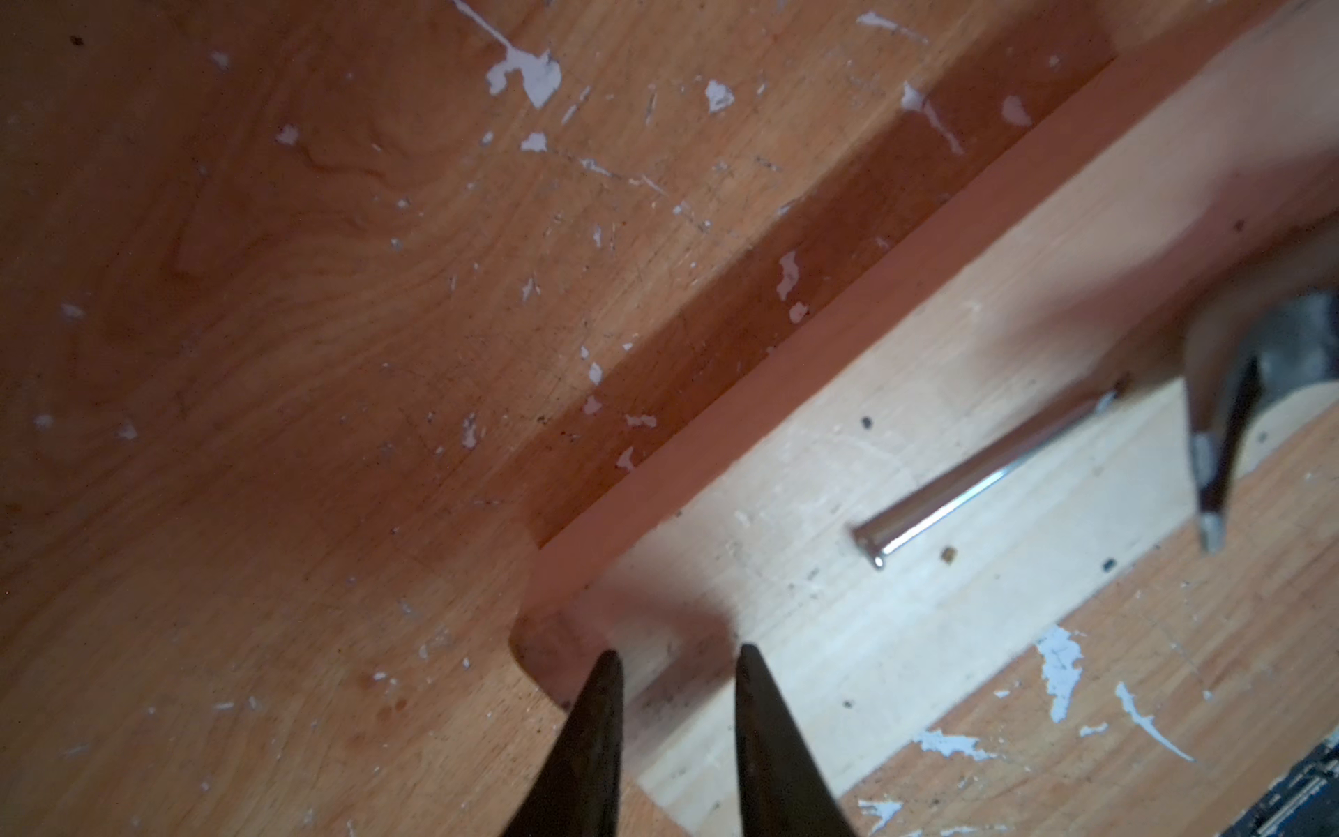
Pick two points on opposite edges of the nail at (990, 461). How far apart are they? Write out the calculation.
Physical span ~ 5.4 cm
Edge pixels: (864, 551), (1085, 394)
Span in the image = sqrt((1085 - 864)**2 + (551 - 394)**2) = 271 px
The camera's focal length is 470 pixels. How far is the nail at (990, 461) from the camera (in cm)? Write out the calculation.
Distance from the camera = focal length * physical span / span in the image = 470 * 5.4 / 271 = 9.4 cm
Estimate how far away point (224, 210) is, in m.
0.108
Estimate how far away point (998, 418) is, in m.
0.094
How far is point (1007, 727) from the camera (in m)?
0.160
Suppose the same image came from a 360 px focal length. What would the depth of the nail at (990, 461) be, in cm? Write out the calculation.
Distance from the camera = focal length * physical span / span in the image = 360 * 5.4 / 271 = 7.2 cm
